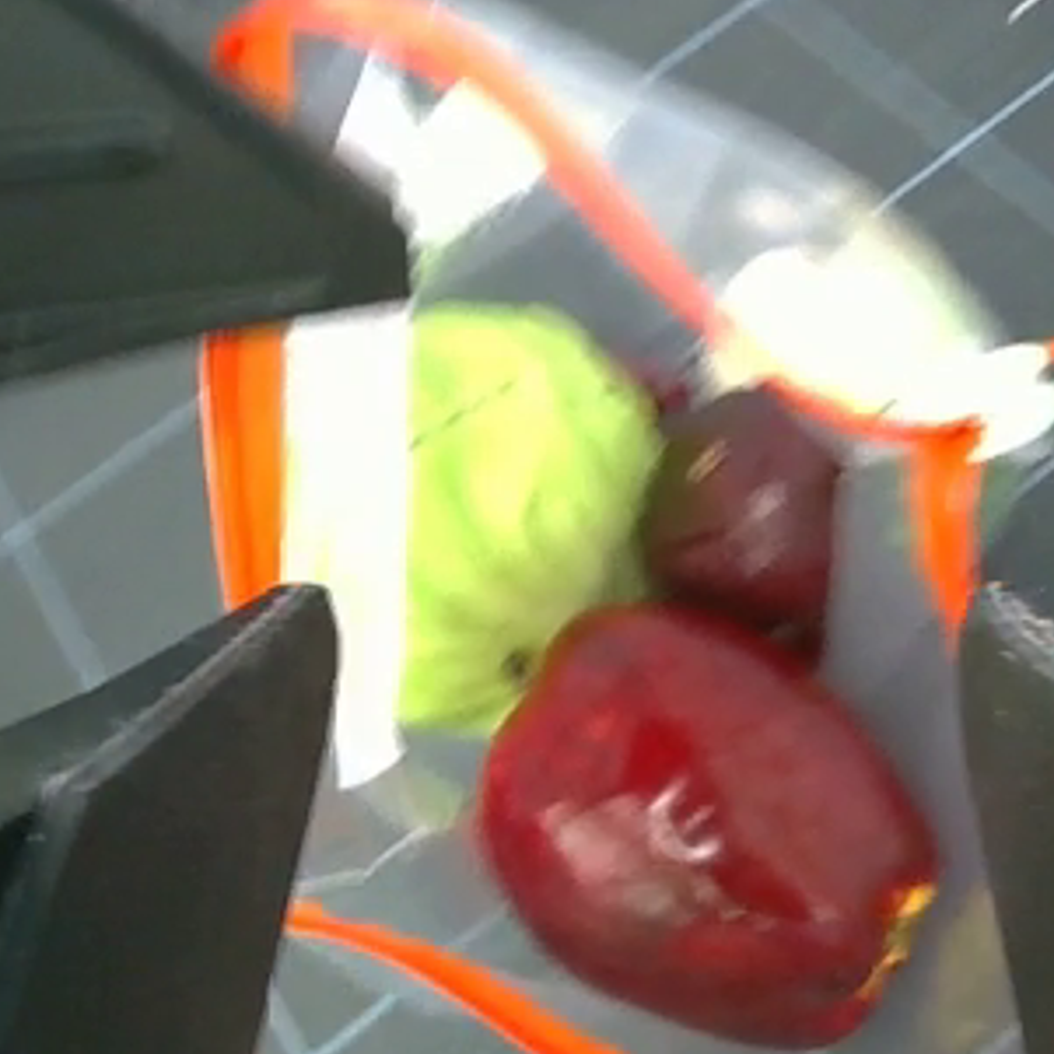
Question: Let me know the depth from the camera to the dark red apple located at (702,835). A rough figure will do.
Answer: 0.23 metres.

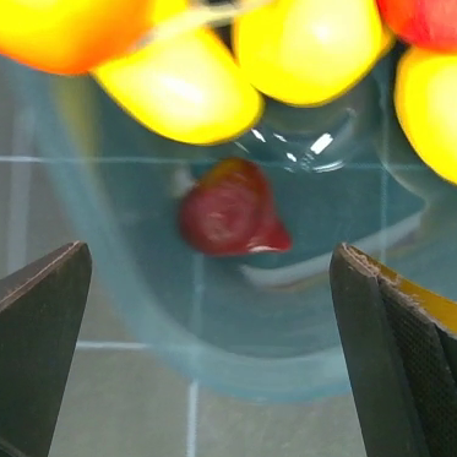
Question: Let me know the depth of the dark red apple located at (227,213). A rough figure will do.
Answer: 0.23 metres.

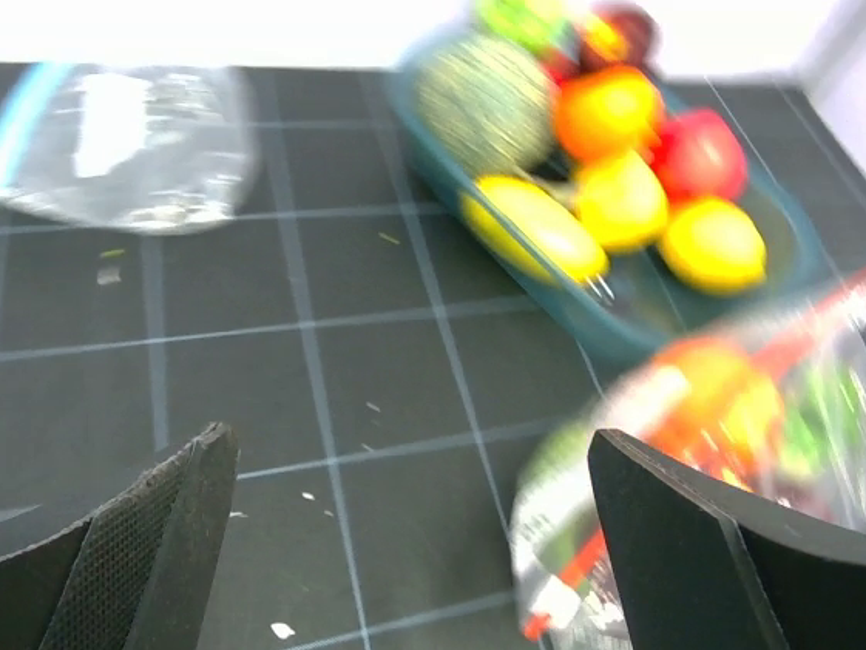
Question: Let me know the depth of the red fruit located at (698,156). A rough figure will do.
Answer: 0.48 metres.

